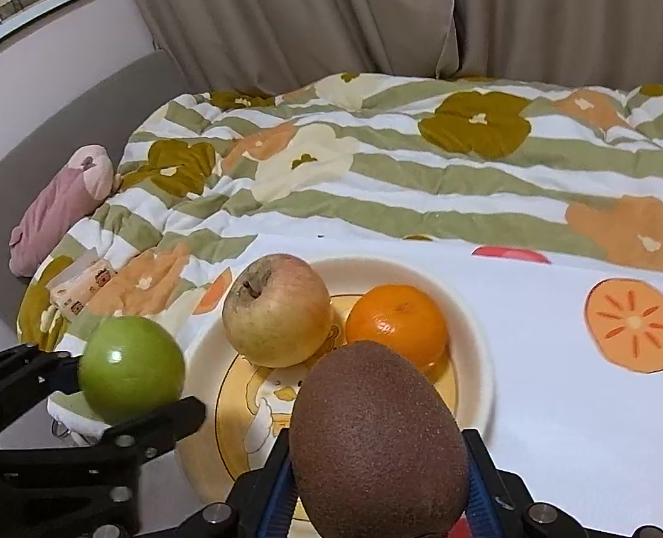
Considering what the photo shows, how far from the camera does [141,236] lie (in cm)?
83.8

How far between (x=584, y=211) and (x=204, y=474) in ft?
2.07

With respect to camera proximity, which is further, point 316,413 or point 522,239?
point 522,239

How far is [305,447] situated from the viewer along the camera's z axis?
9.6cm

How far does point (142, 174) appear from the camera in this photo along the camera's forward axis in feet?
3.20

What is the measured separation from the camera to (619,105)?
779 millimetres

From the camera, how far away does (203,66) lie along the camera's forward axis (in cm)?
136.2

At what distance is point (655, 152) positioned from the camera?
53.1cm

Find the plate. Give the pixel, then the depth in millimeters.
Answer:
(476, 352), 195 millimeters

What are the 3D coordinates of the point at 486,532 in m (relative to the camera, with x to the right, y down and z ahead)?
(0.035, 0.059, 0.067)

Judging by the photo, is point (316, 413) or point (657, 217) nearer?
point (316, 413)

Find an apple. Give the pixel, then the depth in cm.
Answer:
[278, 317], 21.6 cm

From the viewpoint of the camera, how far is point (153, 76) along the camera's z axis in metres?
1.23

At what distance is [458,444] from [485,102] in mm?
884

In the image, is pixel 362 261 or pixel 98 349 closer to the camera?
pixel 98 349

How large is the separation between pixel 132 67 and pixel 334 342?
1442mm

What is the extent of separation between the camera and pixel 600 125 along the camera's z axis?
0.71 meters

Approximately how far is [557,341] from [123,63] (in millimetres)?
1619

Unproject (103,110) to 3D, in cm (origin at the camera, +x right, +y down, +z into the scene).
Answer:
(-77.8, -57.2, 106.6)

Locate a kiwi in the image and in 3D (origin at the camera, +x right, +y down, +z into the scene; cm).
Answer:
[378, 452], at (1.1, 4.4, 8.5)
